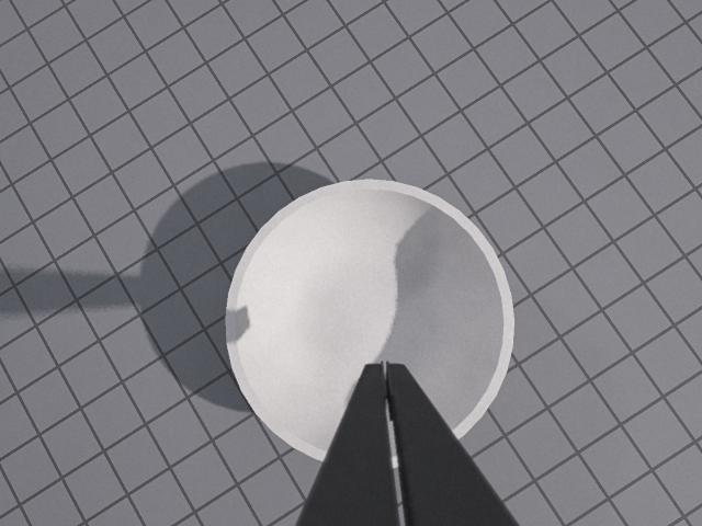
1. Need depth of the bowl at (366,306) from the camera. Report lengths in m. Number only.
0.178
2. How far away from the viewer does pixel (500,486) sit? Report lengths in m. Number only.
0.172
3. Find the depth of pixel (399,86). Report lengths in m. Number only.
0.190
4. Where along the depth axis is pixel (92,182), counting from the camera? Report lengths in m. Number only.
0.192
5. How much is the distance from the bowl at (366,306) to pixel (268,506)? Report lengths in m. Number only.
0.074
6. Need depth of pixel (268,506) from the camera. Report lengths in m. Number only.
0.175
